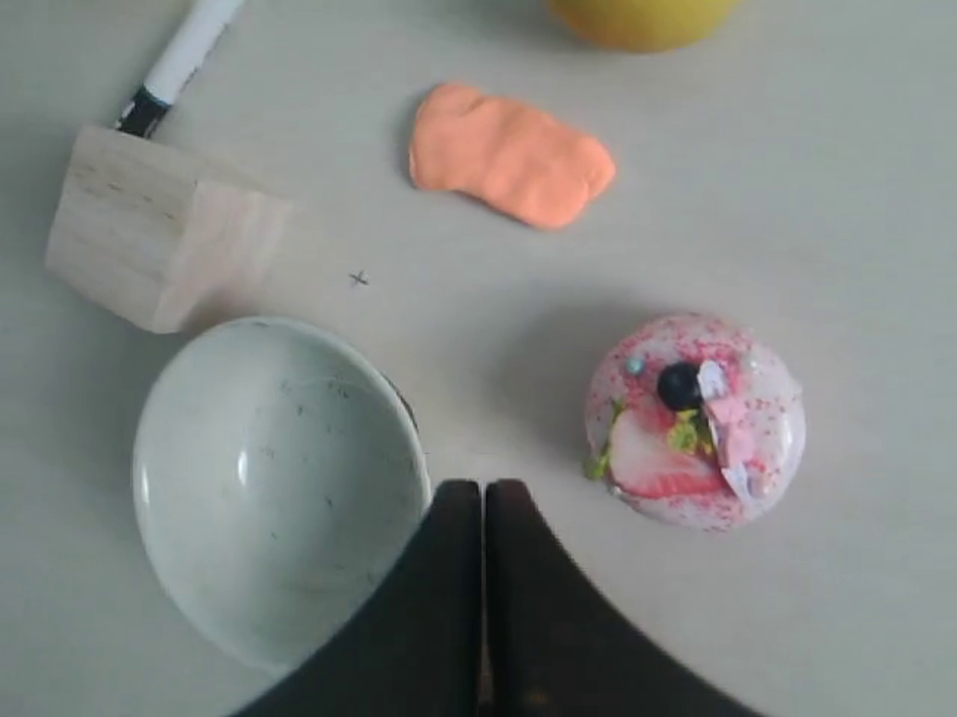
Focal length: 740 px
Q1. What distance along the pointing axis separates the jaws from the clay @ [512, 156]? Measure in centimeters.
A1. Roughly 18.7 cm.

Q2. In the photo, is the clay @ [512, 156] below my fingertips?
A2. No.

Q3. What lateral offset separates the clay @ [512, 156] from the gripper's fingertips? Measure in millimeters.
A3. Right: 14 mm.

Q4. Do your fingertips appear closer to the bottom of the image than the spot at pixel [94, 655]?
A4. No.

